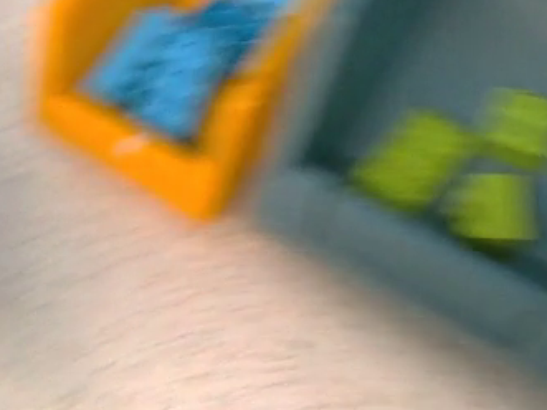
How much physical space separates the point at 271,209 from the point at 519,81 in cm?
16.8

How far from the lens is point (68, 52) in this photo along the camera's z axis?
1.075 feet

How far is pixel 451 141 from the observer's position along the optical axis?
1.078 feet

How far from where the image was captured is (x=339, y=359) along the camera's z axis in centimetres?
30.8

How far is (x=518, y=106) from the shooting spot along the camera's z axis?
0.336m

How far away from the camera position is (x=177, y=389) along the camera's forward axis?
11.99 inches

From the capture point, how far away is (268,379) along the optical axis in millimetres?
305

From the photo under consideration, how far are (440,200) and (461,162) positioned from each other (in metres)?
0.024

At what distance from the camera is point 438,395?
0.299 meters

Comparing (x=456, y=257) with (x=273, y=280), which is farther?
(x=273, y=280)

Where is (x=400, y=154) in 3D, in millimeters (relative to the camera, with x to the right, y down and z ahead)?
(61, -25, 327)

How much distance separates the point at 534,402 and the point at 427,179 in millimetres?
110

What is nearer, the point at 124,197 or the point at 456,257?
the point at 456,257

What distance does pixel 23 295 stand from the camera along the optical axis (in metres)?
0.329

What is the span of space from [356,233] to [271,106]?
71mm

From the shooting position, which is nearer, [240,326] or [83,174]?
[240,326]

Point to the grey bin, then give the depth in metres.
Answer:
[394,253], 0.271 metres

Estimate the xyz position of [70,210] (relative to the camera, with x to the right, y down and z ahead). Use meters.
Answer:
(-0.113, 0.003, 0.349)
